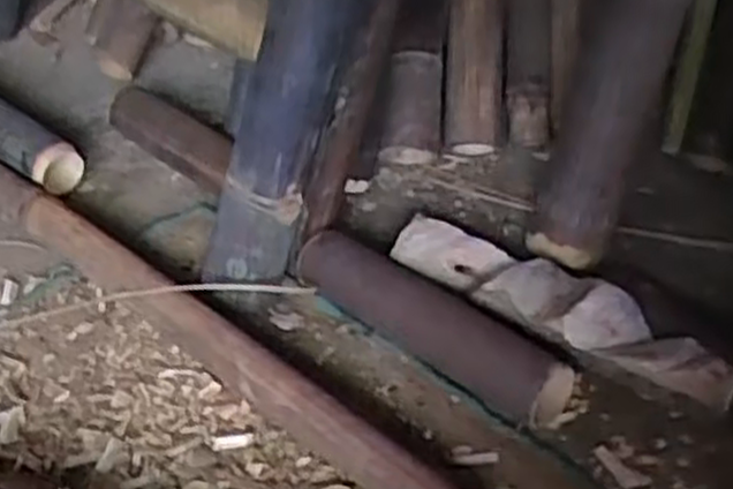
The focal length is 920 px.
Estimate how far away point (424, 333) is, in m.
0.737
